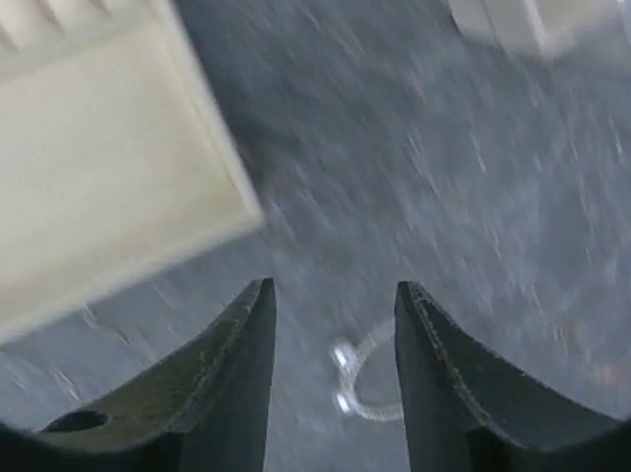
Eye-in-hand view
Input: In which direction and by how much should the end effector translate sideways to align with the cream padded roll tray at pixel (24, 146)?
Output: 0.111 m left, approximately.
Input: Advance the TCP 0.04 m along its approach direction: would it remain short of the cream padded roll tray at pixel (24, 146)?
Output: yes
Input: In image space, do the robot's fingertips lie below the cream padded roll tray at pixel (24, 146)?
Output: Yes.
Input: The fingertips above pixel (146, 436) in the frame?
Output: Yes.
